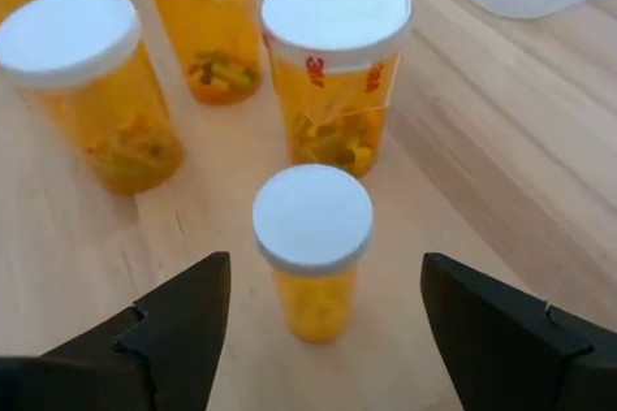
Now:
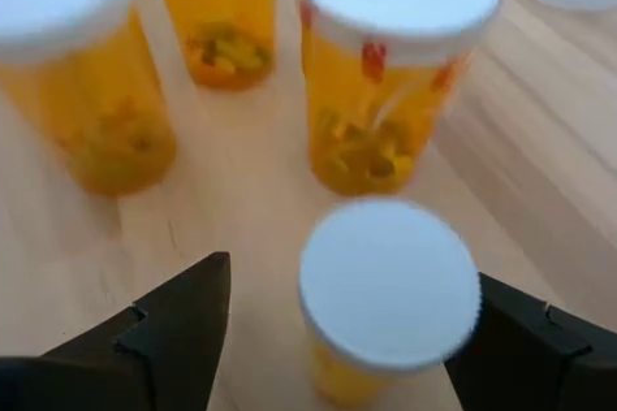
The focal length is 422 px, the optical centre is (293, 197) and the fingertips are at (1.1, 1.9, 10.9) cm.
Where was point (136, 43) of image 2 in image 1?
[144, 72]
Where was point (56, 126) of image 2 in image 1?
[87, 138]
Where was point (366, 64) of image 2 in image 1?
[311, 74]
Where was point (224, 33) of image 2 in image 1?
[218, 58]
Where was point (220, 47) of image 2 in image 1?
[215, 70]
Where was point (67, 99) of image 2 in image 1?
[94, 117]
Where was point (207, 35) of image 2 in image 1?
[203, 61]
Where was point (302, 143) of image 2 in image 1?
[283, 143]
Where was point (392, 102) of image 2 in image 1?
[339, 102]
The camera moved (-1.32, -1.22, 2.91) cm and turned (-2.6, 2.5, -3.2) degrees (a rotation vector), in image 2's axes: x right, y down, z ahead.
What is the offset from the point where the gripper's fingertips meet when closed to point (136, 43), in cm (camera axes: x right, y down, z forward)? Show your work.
In image 1: (144, 72)
Lens distortion: small
With the camera's turn undone = (144, 72) rotated by (2.6, -2.5, 3.2) degrees = (129, 40)
Shift in x = 129 - 136 = -7 px, too small to triangulate
Depth ≈ 11.0 cm
Right of the camera = (x - centre x) · depth / focal length = (136 - 293) · 11.0 / 422 = -4.1 cm
Down from the camera = (y - centre y) · depth / focal length = (43 - 197) · 11.0 / 422 = -4.0 cm
Offset = (right, down, depth) - fingertips = (-4.1, -4.0, 11.0) - (1.1, 1.9, 10.9) = (-5.2, -5.9, 0.1) cm
Would closing now pinch that exact spot? no
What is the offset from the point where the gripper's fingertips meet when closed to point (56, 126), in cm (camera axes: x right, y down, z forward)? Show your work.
In image 1: (87, 138)
Lens distortion: small
With the camera's turn undone = (87, 138) rotated by (2.6, -2.5, 3.2) degrees = (66, 104)
Shift in y = 104 - 126 = -22 px
Pixels from centre = 104 - 197 = -93 px
Depth = (focal length · move down - pixels from centre · move ahead) / shift = (422 · (-1.22) - (-93) · 2.91) / (-22) = (-514.84 - (-270.63)) / (-22) = -244.21 / (-22) = 11.1 cm
Right of the camera = (x - centre x) · depth / focal length = (56 - 293) · 11.1 / 422 = -6.2 cm
Down from the camera = (y - centre y) · depth / focal length = (126 - 197) · 11.1 / 422 = -1.9 cm
Offset = (right, down, depth) - fingertips = (-6.2, -1.9, 11.1) - (1.1, 1.9, 10.9) = (-7.3, -3.8, 0.2) cm
Would closing now pinch that exact spot? no
